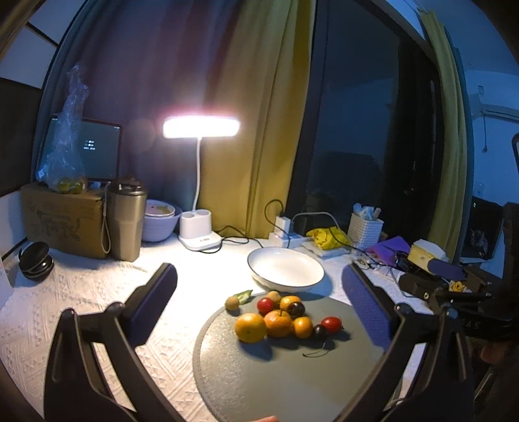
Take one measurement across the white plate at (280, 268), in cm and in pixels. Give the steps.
Real span ~ 17.2 cm
Edges: (247, 262), (323, 278)
Span in the image = sqrt((323 - 247)**2 + (278 - 262)**2) = 78 px
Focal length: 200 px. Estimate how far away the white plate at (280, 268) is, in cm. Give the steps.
Depth = focal length * real span / span in the image = 200 * 17.2 / 78 = 44.1 cm
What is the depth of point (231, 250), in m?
0.52
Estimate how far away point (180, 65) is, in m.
0.41
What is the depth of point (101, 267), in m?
0.29
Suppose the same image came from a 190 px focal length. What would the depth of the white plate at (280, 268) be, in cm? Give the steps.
Depth = focal length * real span / span in the image = 190 * 17.2 / 78 = 41.9 cm
